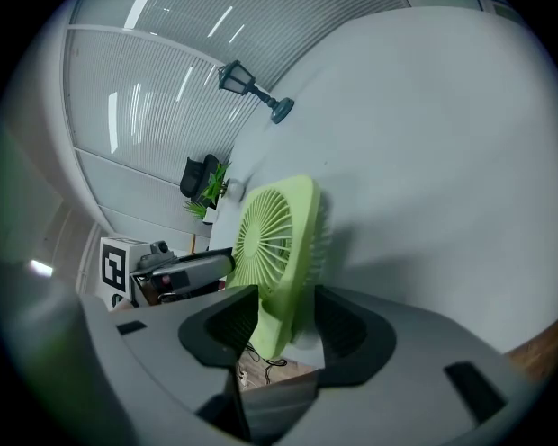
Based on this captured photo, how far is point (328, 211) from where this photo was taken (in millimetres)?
121

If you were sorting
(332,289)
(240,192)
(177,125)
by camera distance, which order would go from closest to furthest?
(332,289), (240,192), (177,125)

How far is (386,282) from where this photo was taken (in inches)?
2.70

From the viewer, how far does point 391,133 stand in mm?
82

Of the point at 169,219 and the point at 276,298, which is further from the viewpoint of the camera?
the point at 169,219

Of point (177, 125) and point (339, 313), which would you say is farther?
point (177, 125)

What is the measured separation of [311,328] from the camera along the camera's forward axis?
9.9 centimetres

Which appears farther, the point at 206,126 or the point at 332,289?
the point at 206,126

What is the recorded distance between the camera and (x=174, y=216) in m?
1.602

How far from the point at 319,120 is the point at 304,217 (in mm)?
167

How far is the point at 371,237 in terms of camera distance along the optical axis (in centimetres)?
8.5

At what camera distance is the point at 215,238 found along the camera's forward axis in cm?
45.3

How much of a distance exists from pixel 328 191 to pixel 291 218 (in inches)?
2.09

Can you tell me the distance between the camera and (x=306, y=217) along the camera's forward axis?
0.316 feet

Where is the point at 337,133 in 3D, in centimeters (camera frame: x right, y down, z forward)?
(6.8, -10.6, 13.5)

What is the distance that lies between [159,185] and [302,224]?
1.656 metres

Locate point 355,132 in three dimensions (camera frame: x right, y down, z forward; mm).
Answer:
(79, -95, 114)

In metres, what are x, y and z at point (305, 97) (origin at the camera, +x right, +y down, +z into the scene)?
(0.055, -0.272, 0.227)

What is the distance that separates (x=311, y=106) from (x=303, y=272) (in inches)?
10.65

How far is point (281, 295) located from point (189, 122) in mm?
1108

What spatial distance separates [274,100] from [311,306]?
401 millimetres

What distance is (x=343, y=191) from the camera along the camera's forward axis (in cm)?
11.3

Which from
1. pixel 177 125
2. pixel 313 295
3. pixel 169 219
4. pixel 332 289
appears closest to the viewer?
pixel 332 289
